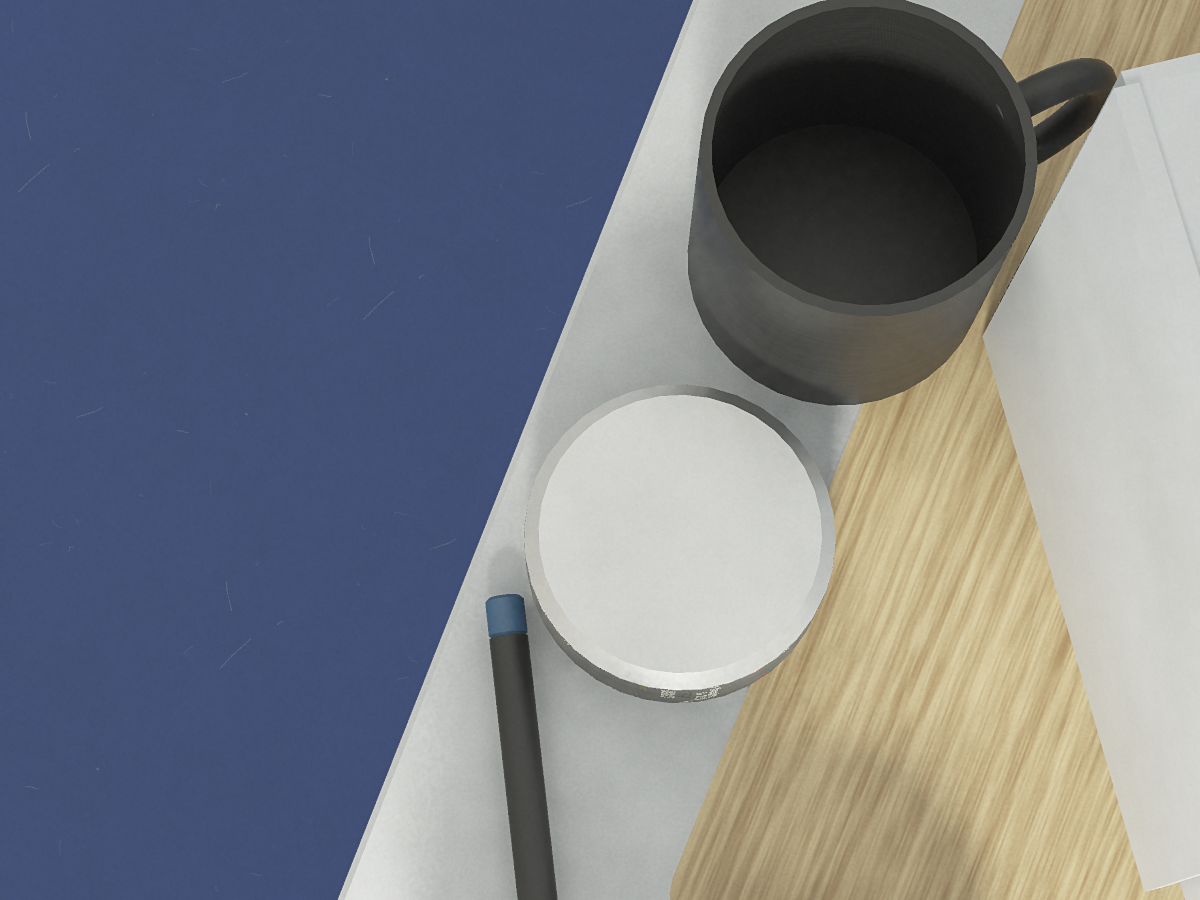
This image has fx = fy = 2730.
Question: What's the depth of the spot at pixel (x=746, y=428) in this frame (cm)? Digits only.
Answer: 74.6

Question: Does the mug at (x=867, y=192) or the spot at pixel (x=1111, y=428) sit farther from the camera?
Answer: mug at (x=867, y=192)

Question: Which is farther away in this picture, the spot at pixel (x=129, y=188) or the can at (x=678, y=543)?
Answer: spot at pixel (x=129, y=188)

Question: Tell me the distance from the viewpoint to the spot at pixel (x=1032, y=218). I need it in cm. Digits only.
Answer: 79.7

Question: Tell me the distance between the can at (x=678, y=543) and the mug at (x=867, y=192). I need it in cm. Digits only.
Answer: 12.8

